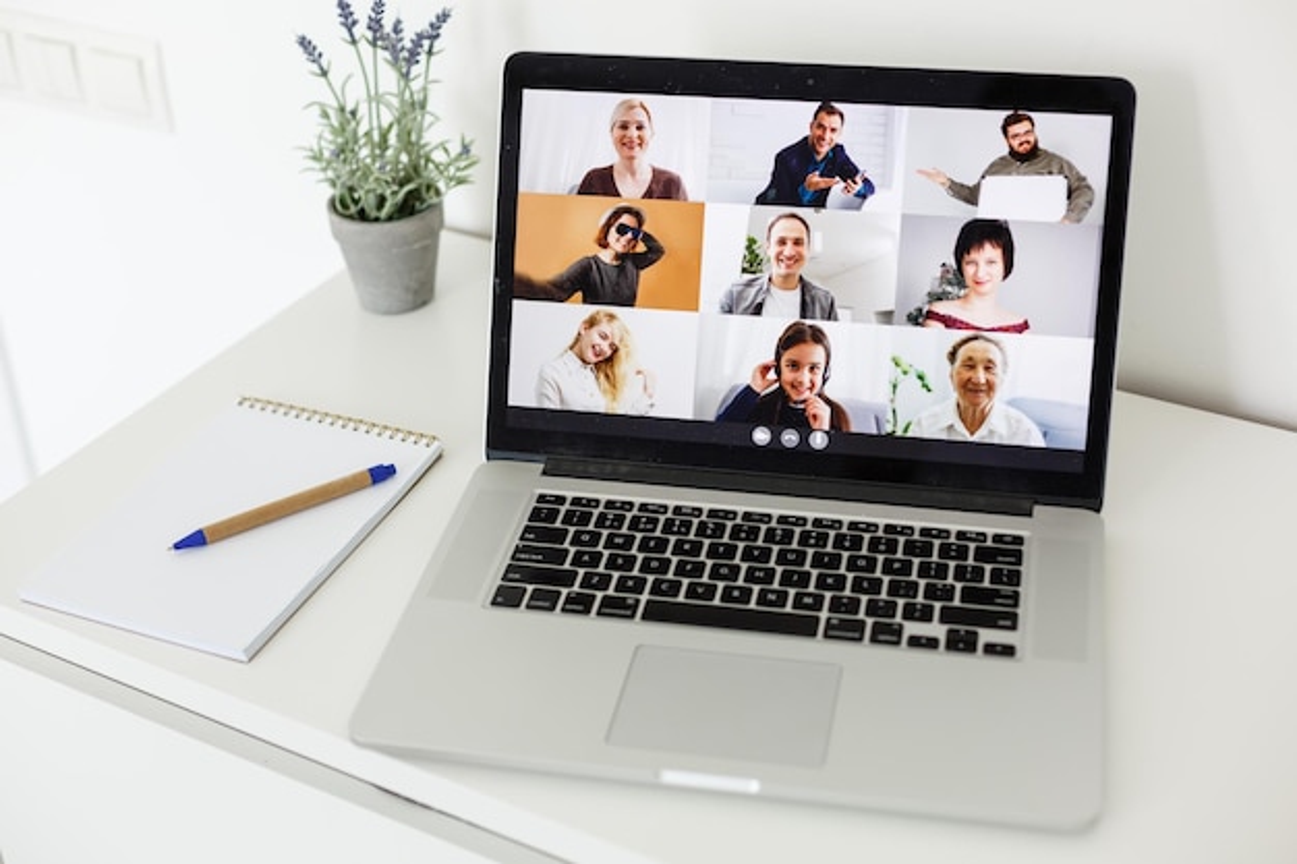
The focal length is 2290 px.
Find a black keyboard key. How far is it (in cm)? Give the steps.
Pixel: (732, 618)
Endpoints: (645, 610), (819, 624)
Apparent span = sqrt((819 - 645)**2 + (624 - 610)**2) = 175 px
Physical span ~ 8.9 cm
Depth = focal length * physical span / apparent span = 2290 * 8.9 / 175 = 116.5 cm
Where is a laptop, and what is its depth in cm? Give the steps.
Pixel: (804, 502)
Endpoints: (736, 794), (829, 67)
Apparent span = sqrt((829 - 736)**2 + (794 - 67)**2) = 733 px
Physical span ~ 39.7 cm
Depth = focal length * physical span / apparent span = 2290 * 39.7 / 733 = 124.0 cm
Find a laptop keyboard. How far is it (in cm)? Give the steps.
Pixel: (769, 572)
Endpoints: (512, 552), (1018, 593)
Apparent span = sqrt((1018 - 512)**2 + (593 - 552)**2) = 508 px
Physical span ~ 26.5 cm
Depth = focal length * physical span / apparent span = 2290 * 26.5 / 508 = 119.5 cm
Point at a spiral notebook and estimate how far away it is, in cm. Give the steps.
Pixel: (239, 564)
Endpoints: (27, 601), (434, 436)
Apparent span = sqrt((434 - 27)**2 + (601 - 436)**2) = 439 px
Physical span ~ 23.8 cm
Depth = focal length * physical span / apparent span = 2290 * 23.8 / 439 = 124.2 cm
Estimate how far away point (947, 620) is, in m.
1.162
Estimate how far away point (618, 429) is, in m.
1.284
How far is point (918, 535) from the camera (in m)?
1.225
